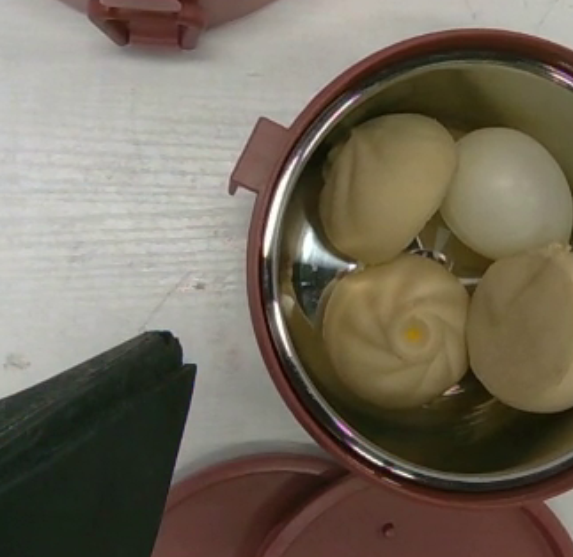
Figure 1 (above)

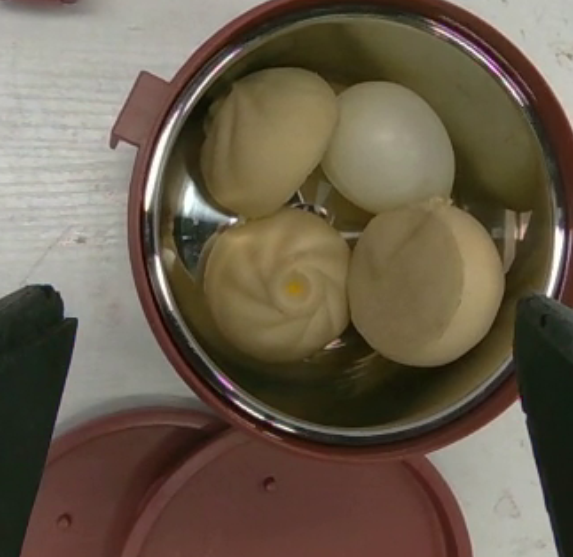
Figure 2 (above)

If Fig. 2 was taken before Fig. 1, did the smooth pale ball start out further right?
no
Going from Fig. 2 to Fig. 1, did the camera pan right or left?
left
